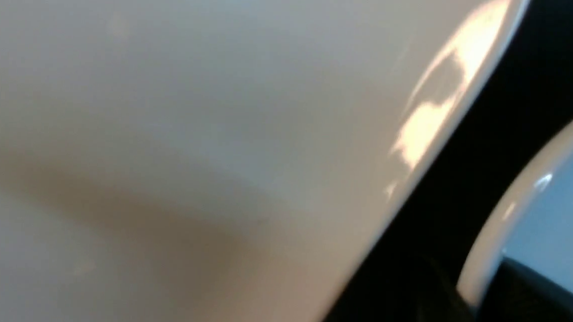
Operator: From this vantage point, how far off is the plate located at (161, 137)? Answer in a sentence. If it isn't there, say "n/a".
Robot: I'd estimate 4.1 inches.
